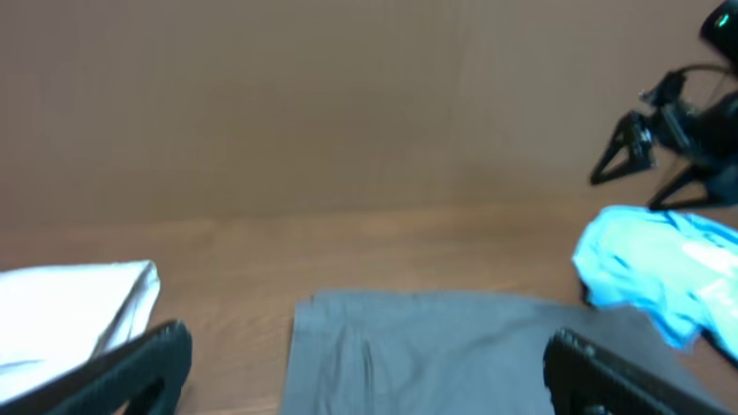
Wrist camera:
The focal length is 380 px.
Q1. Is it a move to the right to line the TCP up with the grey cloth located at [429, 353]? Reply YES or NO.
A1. YES

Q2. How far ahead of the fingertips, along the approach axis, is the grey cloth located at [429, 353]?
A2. approximately 28.2cm

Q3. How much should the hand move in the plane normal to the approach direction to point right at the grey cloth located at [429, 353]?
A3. right 7.6cm; down 30.9cm

